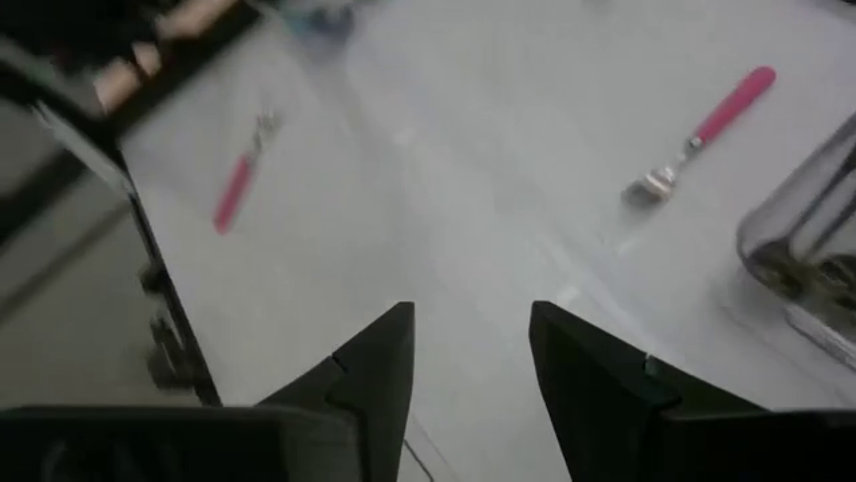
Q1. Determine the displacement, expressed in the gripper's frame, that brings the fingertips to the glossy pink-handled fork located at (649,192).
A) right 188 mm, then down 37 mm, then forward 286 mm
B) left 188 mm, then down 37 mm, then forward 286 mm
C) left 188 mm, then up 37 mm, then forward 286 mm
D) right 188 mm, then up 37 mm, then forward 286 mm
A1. A) right 188 mm, then down 37 mm, then forward 286 mm

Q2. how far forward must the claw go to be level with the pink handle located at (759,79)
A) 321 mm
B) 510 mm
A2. A) 321 mm

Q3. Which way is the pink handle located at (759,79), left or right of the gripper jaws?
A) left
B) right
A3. B) right

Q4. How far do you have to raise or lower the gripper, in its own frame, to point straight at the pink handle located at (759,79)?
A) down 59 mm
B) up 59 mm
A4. B) up 59 mm

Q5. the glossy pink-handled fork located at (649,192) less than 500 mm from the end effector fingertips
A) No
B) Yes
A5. B) Yes

